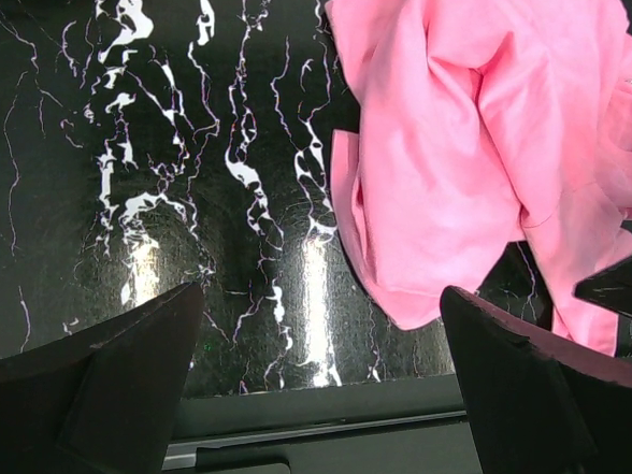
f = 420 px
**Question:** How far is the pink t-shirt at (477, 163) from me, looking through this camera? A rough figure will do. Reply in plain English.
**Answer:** That's 14 inches.

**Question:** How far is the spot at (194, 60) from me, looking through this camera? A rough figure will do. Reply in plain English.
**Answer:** That's 13 inches.

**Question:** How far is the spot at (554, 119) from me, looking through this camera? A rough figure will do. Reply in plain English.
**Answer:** That's 13 inches.

